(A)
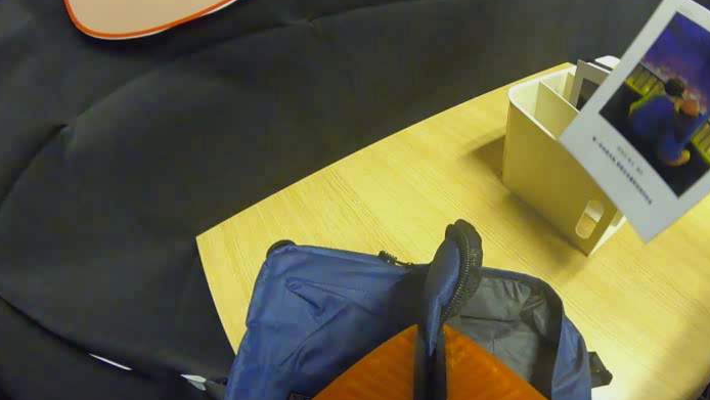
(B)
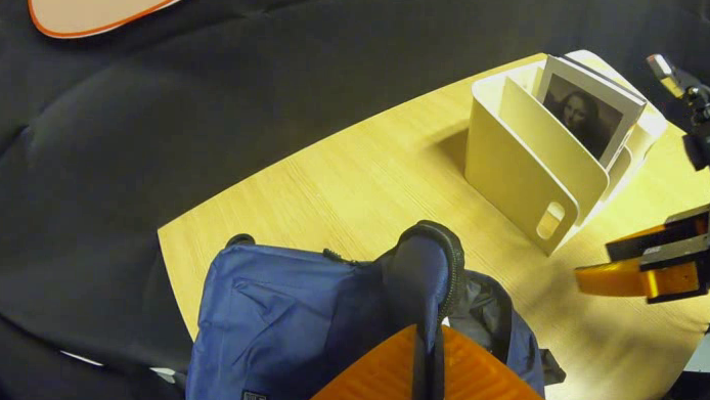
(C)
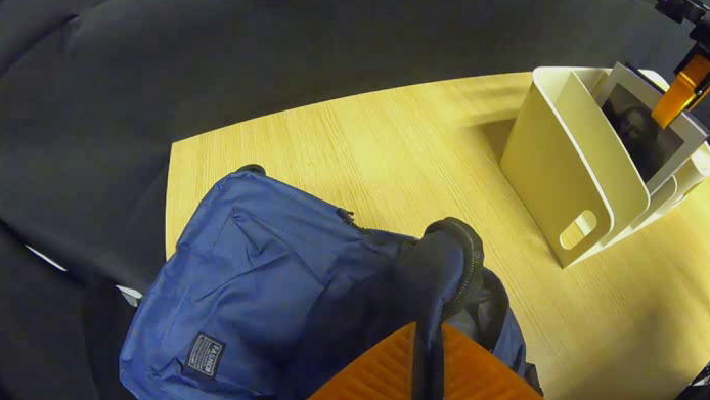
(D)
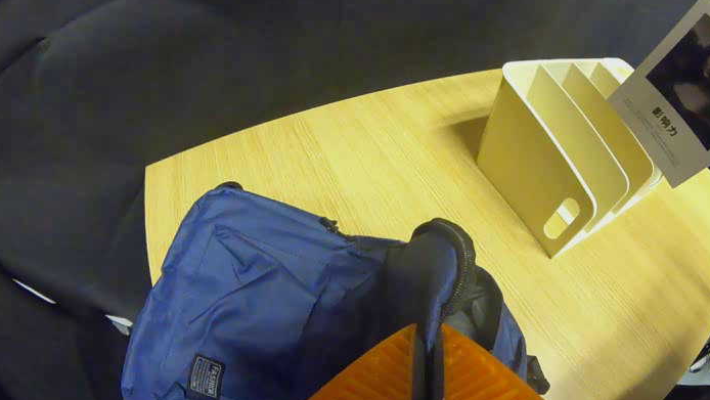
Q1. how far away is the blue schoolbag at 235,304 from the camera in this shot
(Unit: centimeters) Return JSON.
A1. {"result_cm": 30.9}

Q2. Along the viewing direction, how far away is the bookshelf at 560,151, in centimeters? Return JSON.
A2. {"result_cm": 34.1}

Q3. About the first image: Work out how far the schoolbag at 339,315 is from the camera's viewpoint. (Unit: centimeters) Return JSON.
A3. {"result_cm": 36.2}

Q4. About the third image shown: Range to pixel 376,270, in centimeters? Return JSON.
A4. {"result_cm": 34.3}

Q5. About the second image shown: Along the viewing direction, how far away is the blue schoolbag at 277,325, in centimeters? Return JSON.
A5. {"result_cm": 35.4}

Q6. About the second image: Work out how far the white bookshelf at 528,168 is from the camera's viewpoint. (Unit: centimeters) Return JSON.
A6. {"result_cm": 40.7}

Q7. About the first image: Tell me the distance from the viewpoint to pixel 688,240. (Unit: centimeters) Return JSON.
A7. {"result_cm": 37.5}

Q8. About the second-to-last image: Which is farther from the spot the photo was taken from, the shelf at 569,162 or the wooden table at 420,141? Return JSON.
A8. {"result": "wooden table"}

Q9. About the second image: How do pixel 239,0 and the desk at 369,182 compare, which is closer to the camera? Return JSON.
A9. {"result": "pixel 239,0"}

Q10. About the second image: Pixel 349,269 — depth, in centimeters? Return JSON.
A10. {"result_cm": 39.9}

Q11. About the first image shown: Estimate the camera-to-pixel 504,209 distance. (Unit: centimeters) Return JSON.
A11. {"result_cm": 53.5}

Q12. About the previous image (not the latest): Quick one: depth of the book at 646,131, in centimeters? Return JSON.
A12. {"result_cm": 33.1}

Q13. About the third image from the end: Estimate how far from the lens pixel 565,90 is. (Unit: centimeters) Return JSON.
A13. {"result_cm": 42.9}

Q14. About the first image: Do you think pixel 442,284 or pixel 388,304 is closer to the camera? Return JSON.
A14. {"result": "pixel 442,284"}

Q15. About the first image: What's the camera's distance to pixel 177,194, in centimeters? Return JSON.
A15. {"result_cm": 51.2}

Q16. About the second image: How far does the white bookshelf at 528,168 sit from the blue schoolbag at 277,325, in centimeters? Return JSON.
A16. {"result_cm": 40.3}

